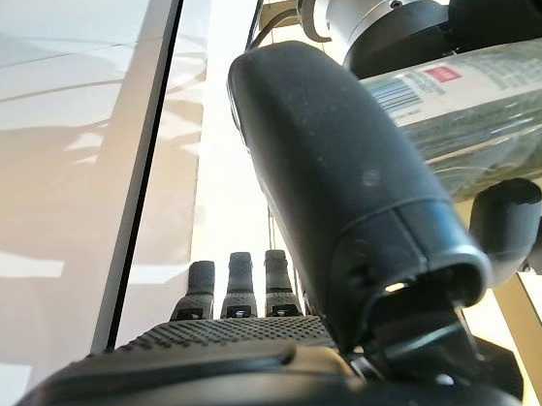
### what is distance of the spot at 66,155 to the camera
A rough figure will do.
11 in.

### Could you tell me how far apart the spot at 20,203 and the spot at 68,253 really are? A rough figure will do.
3 in.

### Checking: how far is the spot at 63,270 from my camera right now? A rough figure will do.
8 in.

